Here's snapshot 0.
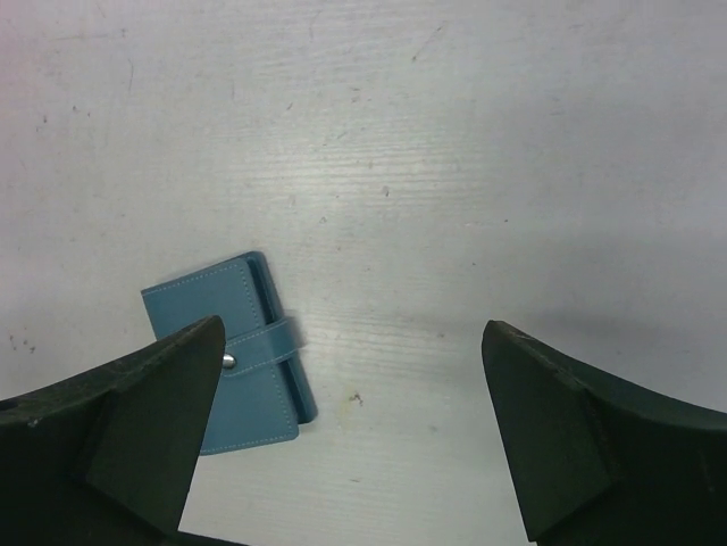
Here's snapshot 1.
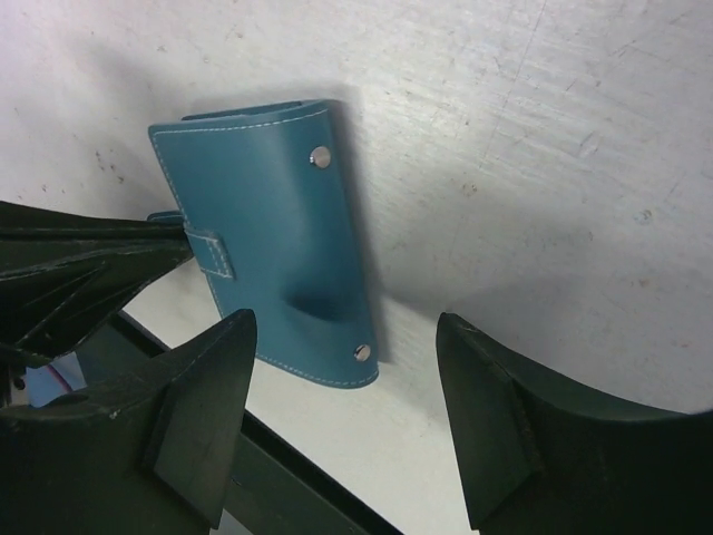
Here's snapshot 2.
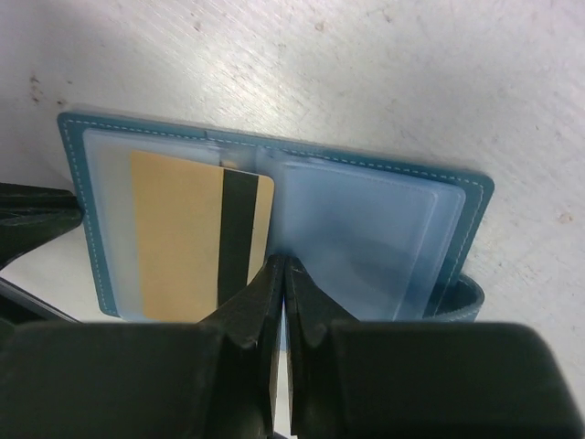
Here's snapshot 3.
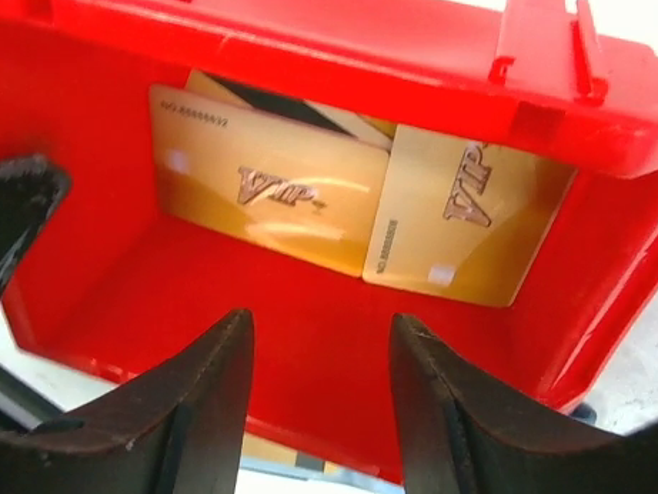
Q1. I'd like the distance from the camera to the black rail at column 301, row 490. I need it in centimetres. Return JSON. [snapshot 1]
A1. {"result_cm": 27.6}

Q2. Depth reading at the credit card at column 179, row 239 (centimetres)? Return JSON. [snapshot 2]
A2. {"result_cm": 15.1}

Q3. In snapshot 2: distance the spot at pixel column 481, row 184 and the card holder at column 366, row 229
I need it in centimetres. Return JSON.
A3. {"result_cm": 4.2}

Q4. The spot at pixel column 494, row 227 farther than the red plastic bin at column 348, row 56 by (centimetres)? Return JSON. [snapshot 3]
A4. {"result_cm": 9.3}

